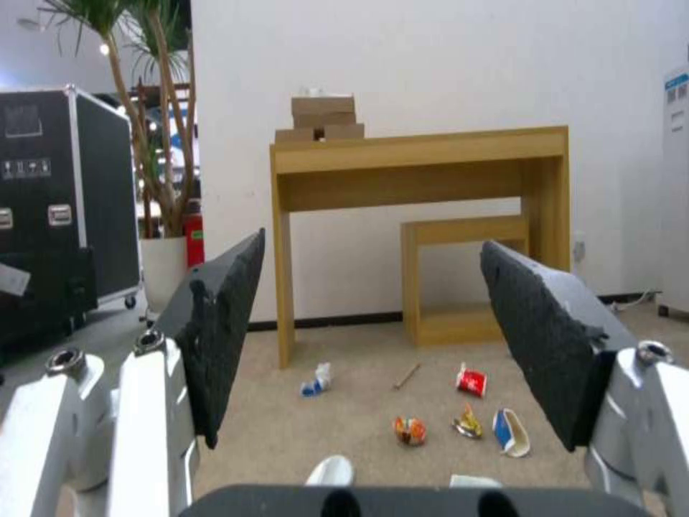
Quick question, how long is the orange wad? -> around 8.9 centimeters
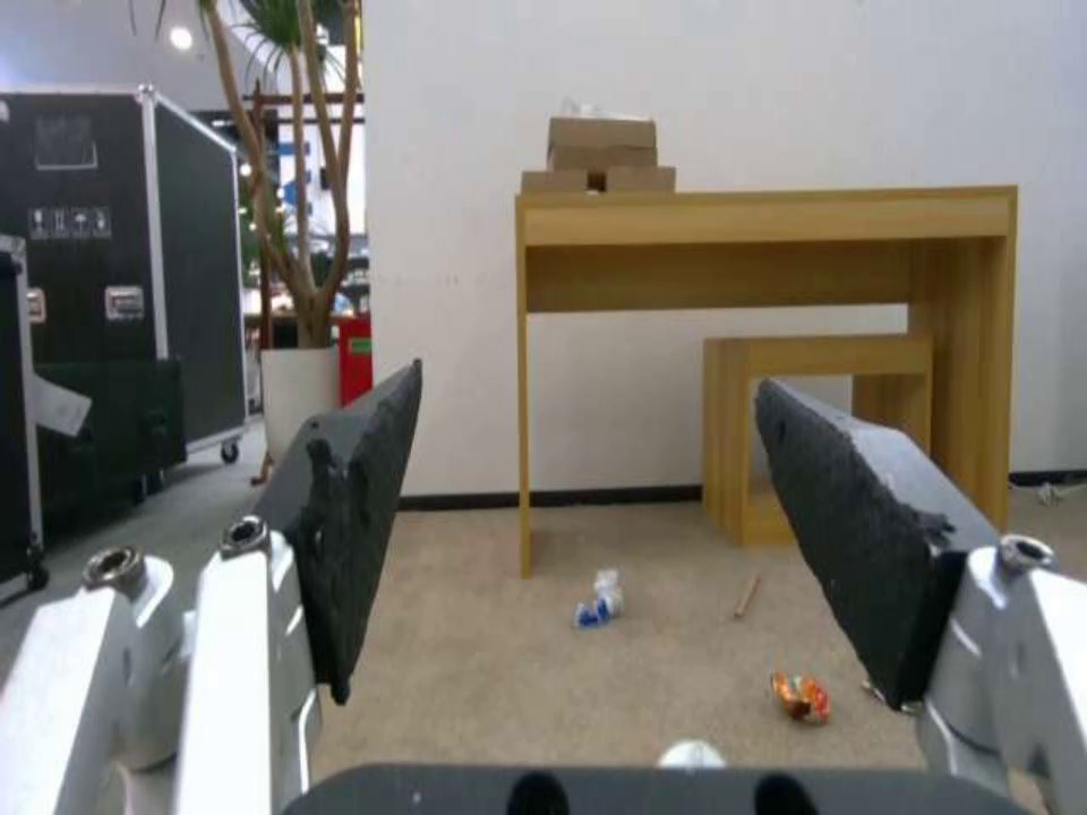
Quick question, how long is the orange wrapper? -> around 9.0 centimeters
